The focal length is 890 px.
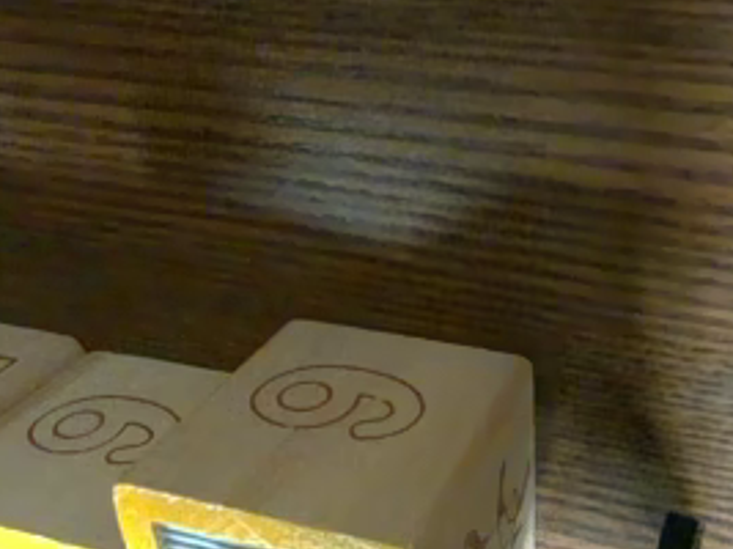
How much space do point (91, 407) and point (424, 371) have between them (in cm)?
4.0

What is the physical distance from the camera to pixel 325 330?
0.10 meters

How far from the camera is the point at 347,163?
9.6cm

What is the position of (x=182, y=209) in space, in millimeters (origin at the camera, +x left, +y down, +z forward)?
(20, -7, 109)

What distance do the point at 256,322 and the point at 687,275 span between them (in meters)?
0.05

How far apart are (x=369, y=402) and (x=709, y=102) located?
1.72 inches

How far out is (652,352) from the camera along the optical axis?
0.09 metres

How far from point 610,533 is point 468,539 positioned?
1.01 inches

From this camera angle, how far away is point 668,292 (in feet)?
0.28

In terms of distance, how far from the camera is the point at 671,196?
0.08 metres

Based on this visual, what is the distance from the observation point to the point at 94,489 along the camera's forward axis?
9.7 centimetres

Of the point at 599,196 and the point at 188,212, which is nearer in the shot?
the point at 599,196

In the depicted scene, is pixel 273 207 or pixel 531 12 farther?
pixel 273 207

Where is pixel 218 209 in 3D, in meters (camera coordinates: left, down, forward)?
(0.016, -0.007, 0.107)

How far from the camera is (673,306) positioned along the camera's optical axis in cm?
8.5

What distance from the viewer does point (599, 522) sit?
0.332 ft

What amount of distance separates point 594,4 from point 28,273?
0.08m

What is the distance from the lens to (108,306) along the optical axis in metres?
0.12

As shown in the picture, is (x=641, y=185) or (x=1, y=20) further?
(x=1, y=20)

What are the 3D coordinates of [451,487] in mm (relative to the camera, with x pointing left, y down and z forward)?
(-8, 19, 81)
